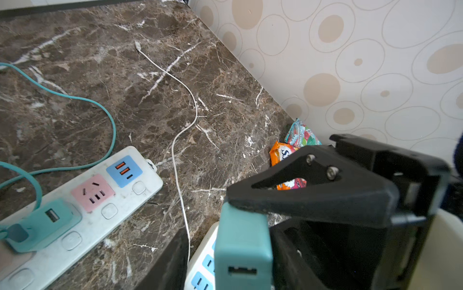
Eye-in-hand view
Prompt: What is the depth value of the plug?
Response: 6.9 centimeters

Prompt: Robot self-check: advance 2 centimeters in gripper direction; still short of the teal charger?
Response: Yes

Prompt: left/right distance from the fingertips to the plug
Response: Right by 0.6 centimeters

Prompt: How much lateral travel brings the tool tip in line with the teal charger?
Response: Left by 17.3 centimeters

